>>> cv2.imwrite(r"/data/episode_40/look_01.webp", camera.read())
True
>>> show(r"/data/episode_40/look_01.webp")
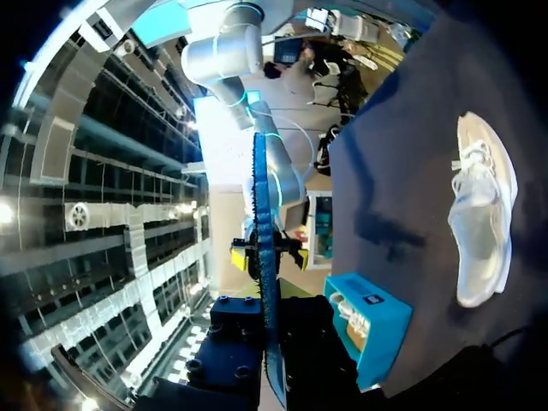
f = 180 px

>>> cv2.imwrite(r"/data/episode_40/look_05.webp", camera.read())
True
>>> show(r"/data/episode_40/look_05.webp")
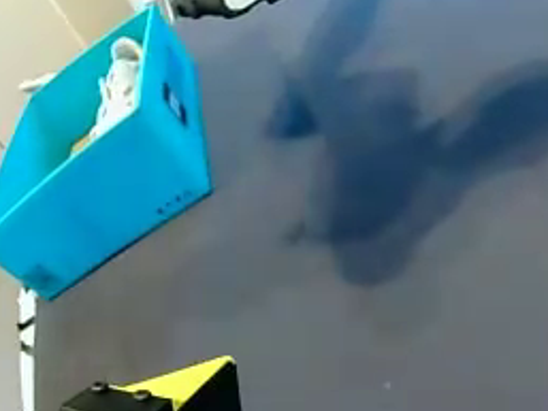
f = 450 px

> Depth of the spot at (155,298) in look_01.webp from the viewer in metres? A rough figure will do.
The camera is 4.5 m from the spot at (155,298) in look_01.webp.
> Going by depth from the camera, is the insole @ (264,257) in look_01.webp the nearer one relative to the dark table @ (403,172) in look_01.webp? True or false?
True.
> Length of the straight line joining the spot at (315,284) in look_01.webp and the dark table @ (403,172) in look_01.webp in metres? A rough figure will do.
About 2.6 m.
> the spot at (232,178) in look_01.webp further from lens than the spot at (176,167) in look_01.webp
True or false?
False.
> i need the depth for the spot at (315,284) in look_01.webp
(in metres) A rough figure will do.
The spot at (315,284) in look_01.webp sits about 2.6 m away.
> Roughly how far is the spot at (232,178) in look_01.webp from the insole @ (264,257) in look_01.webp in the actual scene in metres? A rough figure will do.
Somewhere around 2.0 m.
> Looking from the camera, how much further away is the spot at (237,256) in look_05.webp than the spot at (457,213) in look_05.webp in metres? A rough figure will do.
Roughly 0.1 m.
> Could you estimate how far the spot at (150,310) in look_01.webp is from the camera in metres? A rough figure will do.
About 3.9 m.
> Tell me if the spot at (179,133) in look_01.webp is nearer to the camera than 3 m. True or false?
False.
